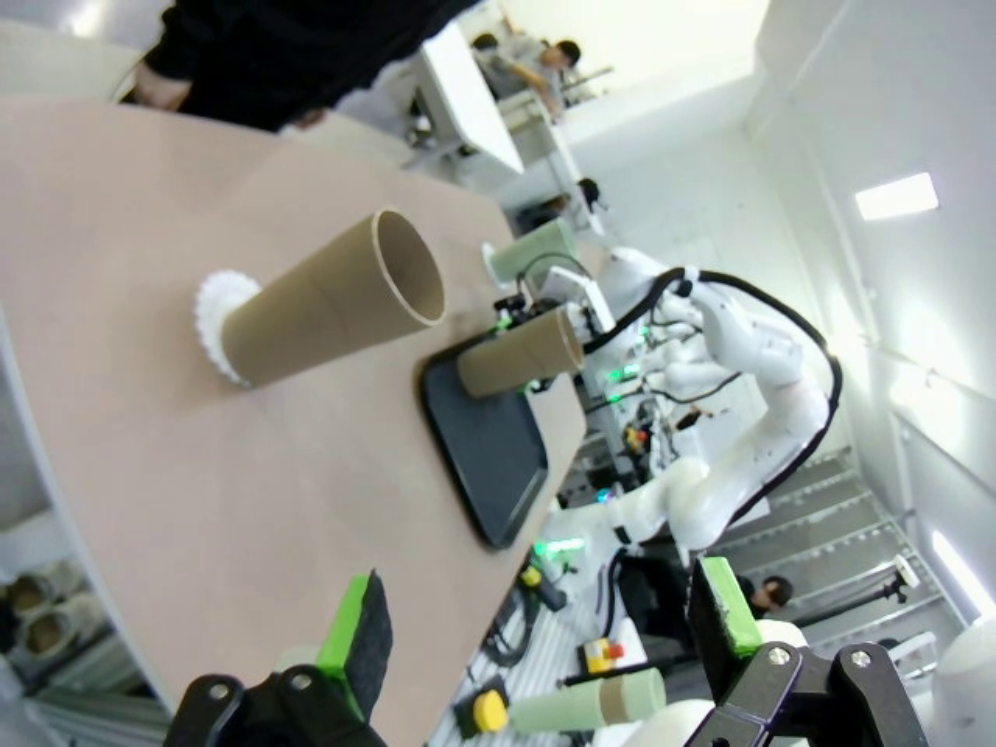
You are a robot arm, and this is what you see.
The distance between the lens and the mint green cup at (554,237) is 100.7 cm.
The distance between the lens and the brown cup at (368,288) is 33.7 cm.
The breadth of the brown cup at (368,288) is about 7.1 cm.
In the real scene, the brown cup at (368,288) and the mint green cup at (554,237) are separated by 72.3 cm, point to point.
